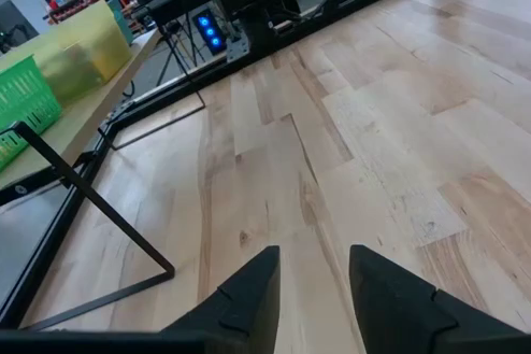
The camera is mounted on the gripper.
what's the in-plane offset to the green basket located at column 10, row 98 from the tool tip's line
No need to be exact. left by 22 centimetres, up by 4 centimetres
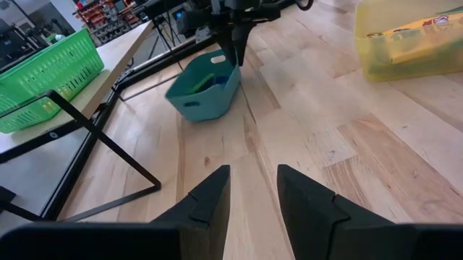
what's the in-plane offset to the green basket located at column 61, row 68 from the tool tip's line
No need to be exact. left by 22 centimetres, up by 3 centimetres
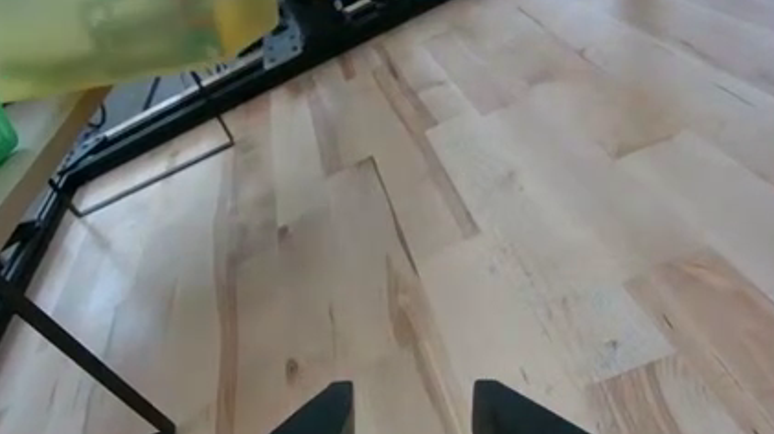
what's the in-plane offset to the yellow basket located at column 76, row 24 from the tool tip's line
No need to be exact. left by 18 centimetres, up by 9 centimetres
